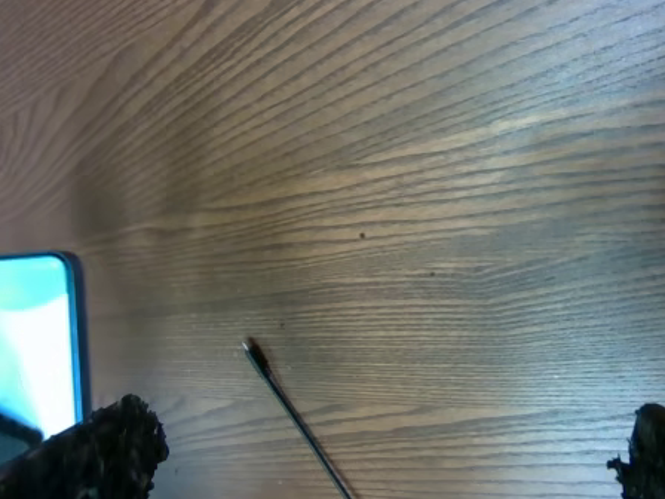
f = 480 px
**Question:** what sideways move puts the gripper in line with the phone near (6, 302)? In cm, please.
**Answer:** 15.7 cm left, roughly.

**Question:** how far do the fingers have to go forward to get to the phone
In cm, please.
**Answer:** Roughly 9.1 cm ahead of the tips.

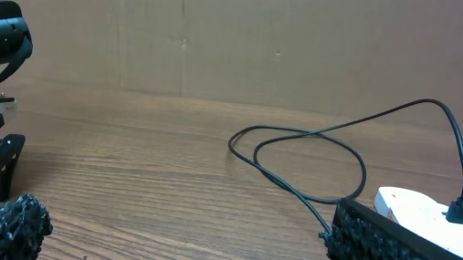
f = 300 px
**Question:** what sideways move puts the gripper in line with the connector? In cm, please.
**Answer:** 25.0 cm right, roughly.

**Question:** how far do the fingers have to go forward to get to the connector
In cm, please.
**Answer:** Roughly 13.9 cm ahead of the tips.

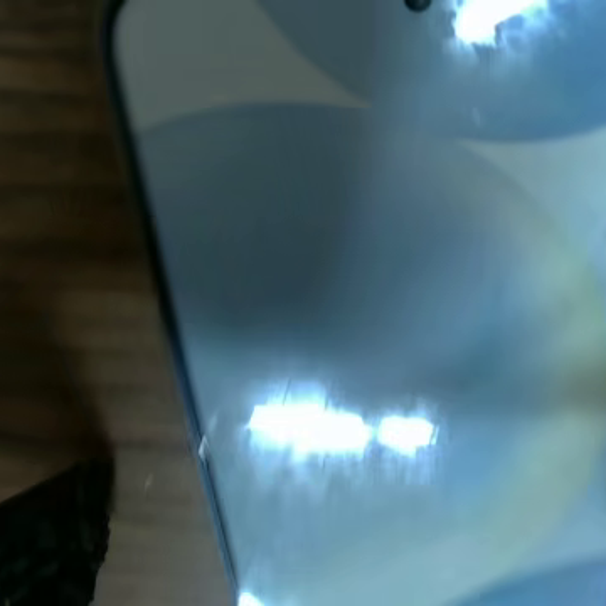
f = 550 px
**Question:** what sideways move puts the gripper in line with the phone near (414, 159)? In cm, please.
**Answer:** 0.7 cm right, roughly.

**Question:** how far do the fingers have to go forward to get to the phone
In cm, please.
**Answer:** Roughly 0.8 cm ahead of the tips.

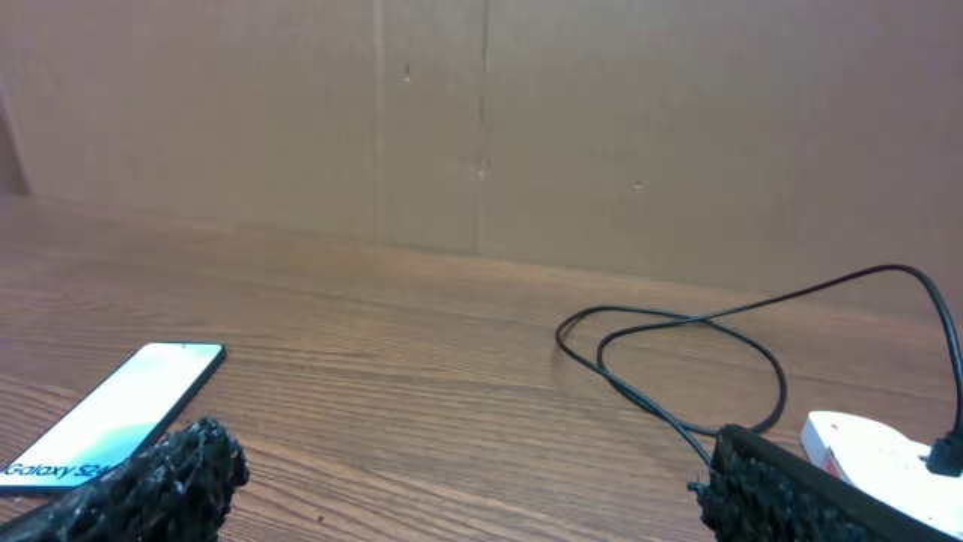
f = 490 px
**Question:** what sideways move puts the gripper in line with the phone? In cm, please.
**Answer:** 26.1 cm left, roughly.

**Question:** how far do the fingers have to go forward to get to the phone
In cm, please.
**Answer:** Roughly 20.4 cm ahead of the tips.

